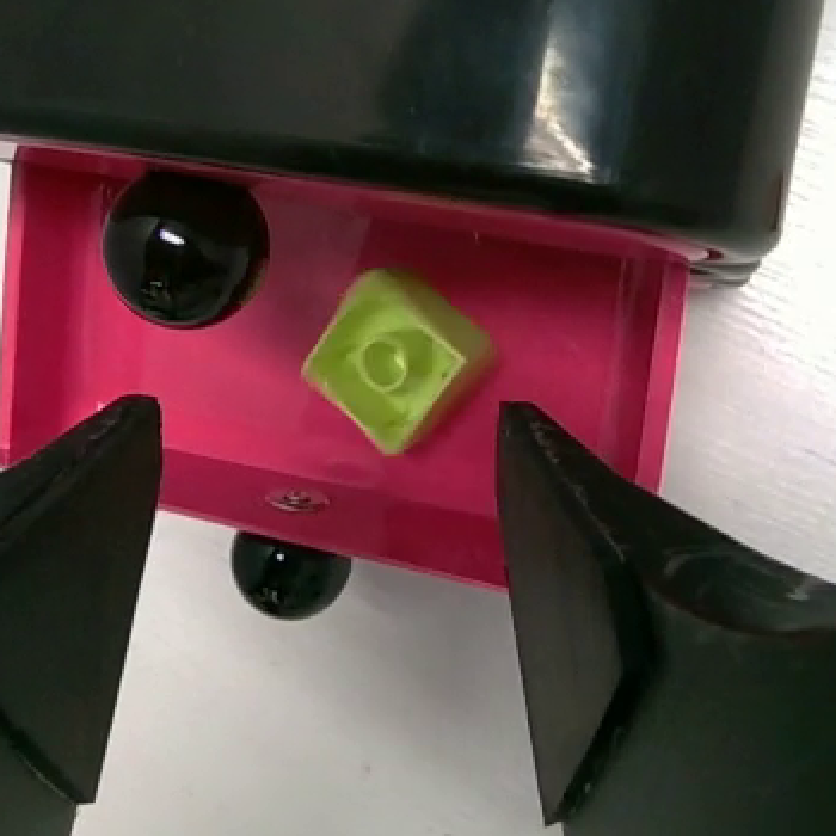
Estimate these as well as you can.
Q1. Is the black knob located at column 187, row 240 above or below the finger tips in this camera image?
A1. The black knob located at column 187, row 240 appears above the finger tips in the camera image.

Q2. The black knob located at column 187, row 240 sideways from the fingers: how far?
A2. To line the gripper up with the black knob located at column 187, row 240, it needs to move 2.5 centimetres left.

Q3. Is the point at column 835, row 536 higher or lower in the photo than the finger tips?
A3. The point at column 835, row 536 is lower in the photo.

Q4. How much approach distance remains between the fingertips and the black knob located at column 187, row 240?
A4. The fingertips would come level with the black knob located at column 187, row 240 after a forward move of 3.4 centimetres.

